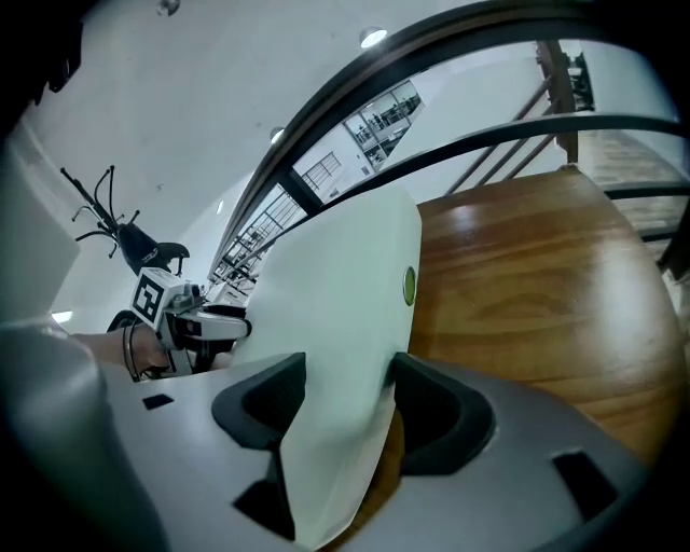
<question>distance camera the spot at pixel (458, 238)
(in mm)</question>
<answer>Roughly 181 mm</answer>
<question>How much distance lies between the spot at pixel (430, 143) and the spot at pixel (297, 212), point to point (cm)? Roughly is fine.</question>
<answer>Roughly 487 cm</answer>
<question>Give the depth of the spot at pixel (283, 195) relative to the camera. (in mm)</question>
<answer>Roughly 4870 mm</answer>
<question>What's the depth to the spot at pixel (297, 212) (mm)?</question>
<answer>Roughly 5243 mm</answer>
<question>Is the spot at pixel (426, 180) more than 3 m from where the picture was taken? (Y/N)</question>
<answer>N</answer>
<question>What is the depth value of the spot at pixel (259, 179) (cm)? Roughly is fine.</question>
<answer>Roughly 43 cm</answer>
